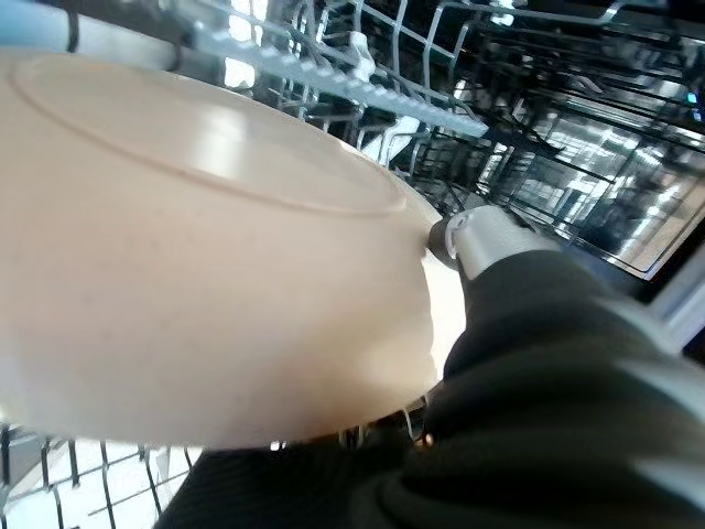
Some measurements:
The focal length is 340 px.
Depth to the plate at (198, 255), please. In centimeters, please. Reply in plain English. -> The distance between the lens and the plate at (198, 255) is 6.7 cm.
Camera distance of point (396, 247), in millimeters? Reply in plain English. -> The range from the camera to point (396, 247) is 100 mm.
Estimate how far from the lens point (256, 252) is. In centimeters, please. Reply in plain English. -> The camera sees point (256, 252) at a depth of 7.3 cm.
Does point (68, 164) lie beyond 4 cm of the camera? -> yes
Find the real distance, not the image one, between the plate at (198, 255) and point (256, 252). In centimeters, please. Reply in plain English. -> Measured point to point, the plate at (198, 255) and point (256, 252) are 1.1 cm apart.
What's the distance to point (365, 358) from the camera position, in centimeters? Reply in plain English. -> The distance between the lens and point (365, 358) is 7.7 cm.
